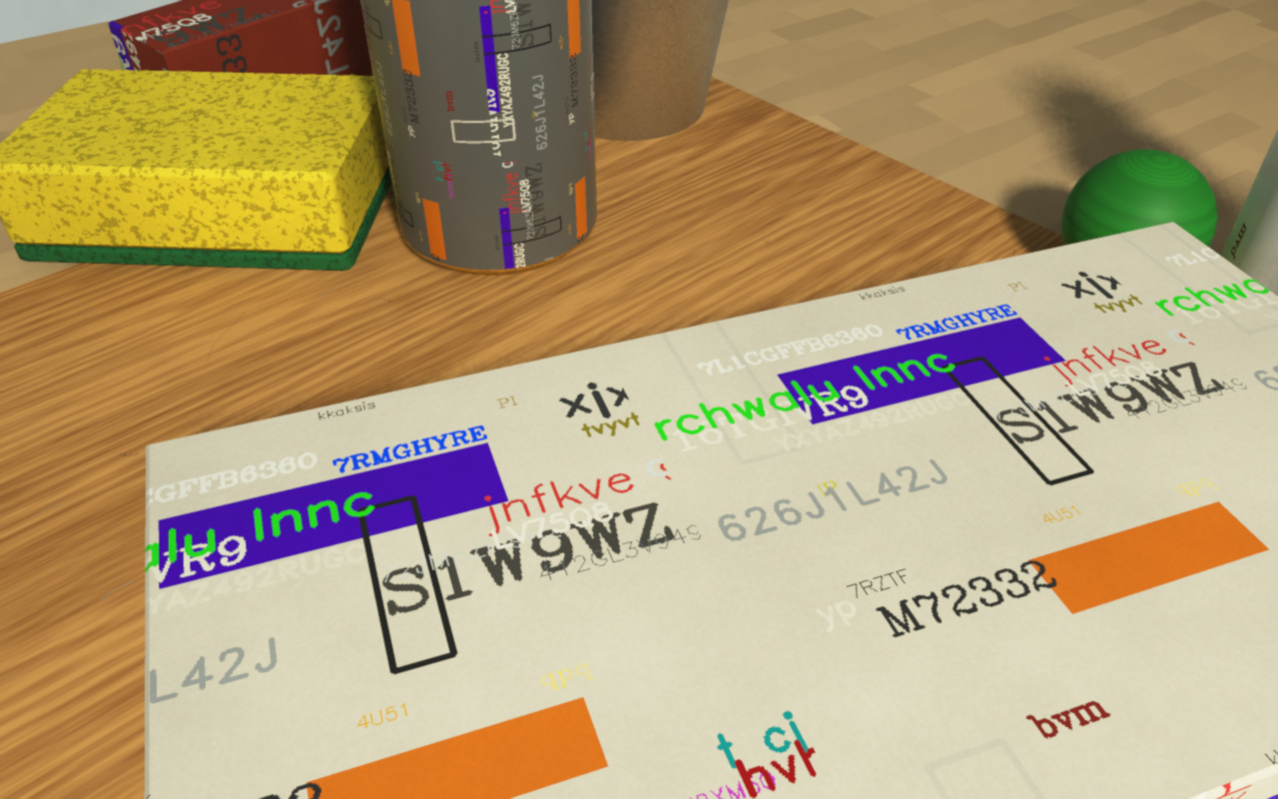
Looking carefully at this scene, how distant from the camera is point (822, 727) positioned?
0.448 ft

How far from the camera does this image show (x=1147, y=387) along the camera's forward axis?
189mm

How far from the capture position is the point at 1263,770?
0.435ft

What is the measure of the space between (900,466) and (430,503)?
0.258 ft

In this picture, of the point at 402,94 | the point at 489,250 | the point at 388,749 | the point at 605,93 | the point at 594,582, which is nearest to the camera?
the point at 388,749

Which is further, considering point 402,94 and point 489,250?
point 489,250

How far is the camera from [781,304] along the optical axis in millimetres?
317

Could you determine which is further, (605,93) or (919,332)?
(605,93)

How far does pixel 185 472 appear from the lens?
172 mm

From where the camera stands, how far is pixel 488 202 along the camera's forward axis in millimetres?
305

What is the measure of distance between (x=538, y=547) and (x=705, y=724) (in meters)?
0.039

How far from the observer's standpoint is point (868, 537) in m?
0.162

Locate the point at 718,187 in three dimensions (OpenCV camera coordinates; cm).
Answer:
(2.9, -7.7, 37.0)

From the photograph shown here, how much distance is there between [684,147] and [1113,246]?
0.652 ft

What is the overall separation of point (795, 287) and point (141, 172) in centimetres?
20.2

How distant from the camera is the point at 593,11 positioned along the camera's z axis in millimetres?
356

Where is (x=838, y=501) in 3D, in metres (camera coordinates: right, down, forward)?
(0.033, 0.017, 0.167)
